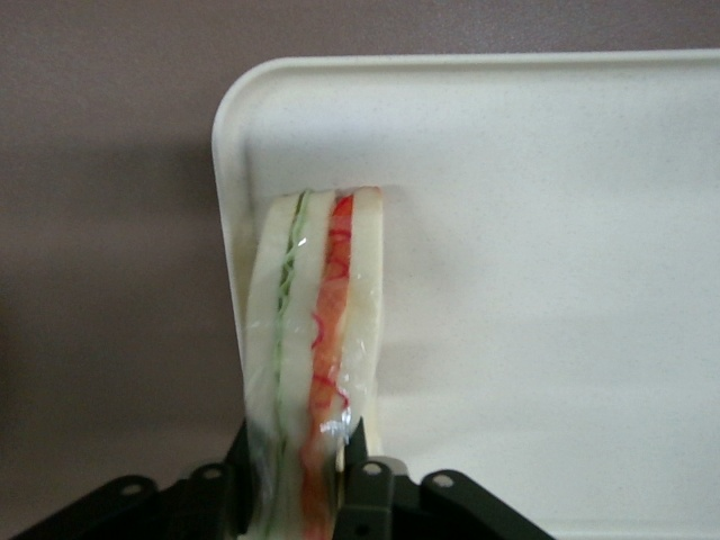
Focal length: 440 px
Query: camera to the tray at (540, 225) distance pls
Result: Approx. 19.9 cm
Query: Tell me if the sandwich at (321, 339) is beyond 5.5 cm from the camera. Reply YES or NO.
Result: YES
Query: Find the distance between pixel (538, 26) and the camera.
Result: Approx. 17.3 cm
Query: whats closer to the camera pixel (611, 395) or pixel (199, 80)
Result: Pixel (199, 80)
